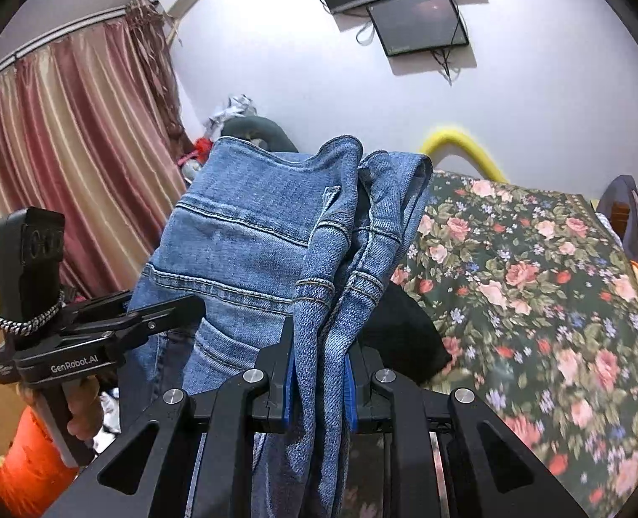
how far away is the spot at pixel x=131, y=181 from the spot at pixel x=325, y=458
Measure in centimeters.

About 170.4 centimeters.

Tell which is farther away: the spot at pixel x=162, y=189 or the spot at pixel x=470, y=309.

The spot at pixel x=162, y=189.

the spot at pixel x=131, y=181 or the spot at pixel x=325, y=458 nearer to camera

The spot at pixel x=325, y=458.

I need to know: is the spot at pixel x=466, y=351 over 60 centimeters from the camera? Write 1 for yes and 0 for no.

0

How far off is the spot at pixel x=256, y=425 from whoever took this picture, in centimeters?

About 6.4 centimeters.

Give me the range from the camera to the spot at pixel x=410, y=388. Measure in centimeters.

About 6.9 centimeters.

